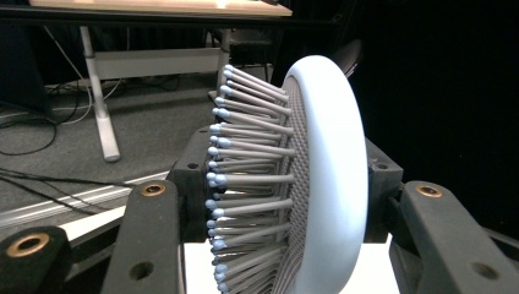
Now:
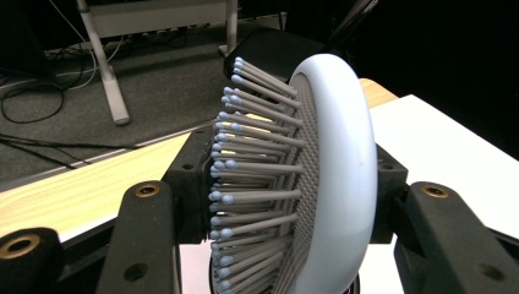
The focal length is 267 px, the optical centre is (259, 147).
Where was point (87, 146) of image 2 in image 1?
[76, 181]
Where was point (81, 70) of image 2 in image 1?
[75, 106]
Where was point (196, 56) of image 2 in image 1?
[187, 99]
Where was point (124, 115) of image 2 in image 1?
[115, 152]
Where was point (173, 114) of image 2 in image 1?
[162, 153]
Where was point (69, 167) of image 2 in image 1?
[56, 201]
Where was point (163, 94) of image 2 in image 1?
[153, 134]
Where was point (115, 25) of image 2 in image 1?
[115, 69]
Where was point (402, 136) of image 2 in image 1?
hidden
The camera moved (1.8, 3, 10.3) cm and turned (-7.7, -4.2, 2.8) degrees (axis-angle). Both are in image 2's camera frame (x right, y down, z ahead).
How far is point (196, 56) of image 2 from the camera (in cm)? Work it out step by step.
Match in image 1: (187, 99)
Lens distortion: small
With the camera's turn undone = (187, 99) rotated by (7.7, 4.2, -2.8) degrees = (202, 65)
Parallax in y = 65 − 56 = 9 px, too small to triangulate
Depth by eye ≈ 172.4 cm
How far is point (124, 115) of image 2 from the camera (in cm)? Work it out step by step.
Match in image 1: (115, 152)
Lens distortion: small
With the camera's turn undone = (115, 152) rotated by (7.7, 4.2, -2.8) degrees = (138, 123)
Parallax in x = 138 − 124 = 14 px
Pixels from centre = 138 − 259 = -121 px
Depth = (focal length × move right − pixels from centre × move ahead) / parallax = (267 × 1.8 − (-121) × 10.3) / 14 = (480.6 − (-1246.3)) / 14 = 1726.9 / 14 = 123.4 cm
